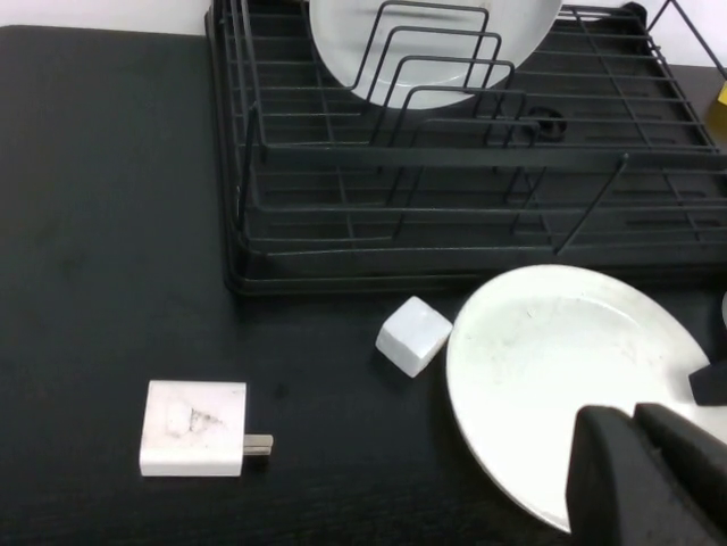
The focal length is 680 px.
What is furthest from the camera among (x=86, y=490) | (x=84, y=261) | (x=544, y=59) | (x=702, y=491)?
(x=544, y=59)

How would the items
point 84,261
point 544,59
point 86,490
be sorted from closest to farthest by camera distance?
point 86,490
point 84,261
point 544,59

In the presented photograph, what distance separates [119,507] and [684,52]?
0.731 metres

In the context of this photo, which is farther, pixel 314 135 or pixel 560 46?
pixel 560 46

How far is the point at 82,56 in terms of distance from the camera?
1.911ft

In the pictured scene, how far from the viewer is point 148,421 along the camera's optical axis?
369 millimetres

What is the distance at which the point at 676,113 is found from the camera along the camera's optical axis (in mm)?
690

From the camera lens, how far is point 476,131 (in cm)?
60.7

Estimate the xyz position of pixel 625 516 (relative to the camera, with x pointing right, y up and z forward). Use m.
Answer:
(0.030, -0.026, 0.078)

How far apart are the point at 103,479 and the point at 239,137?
256 millimetres

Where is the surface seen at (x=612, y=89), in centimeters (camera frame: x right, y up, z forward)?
(25.4, 19.4, 69.4)

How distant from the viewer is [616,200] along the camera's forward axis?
58.9cm

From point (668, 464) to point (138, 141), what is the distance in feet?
1.672

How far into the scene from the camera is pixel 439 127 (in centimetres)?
59.9

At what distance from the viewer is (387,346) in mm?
452

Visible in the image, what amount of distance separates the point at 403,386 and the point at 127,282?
19.5 cm

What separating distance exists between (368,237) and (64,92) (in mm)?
274

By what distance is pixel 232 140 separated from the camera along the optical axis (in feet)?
1.663

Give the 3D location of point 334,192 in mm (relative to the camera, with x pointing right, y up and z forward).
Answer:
(-19, 70, 530)

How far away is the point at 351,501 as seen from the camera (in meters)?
0.396

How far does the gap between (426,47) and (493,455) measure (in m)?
0.317

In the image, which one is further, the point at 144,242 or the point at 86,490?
the point at 144,242
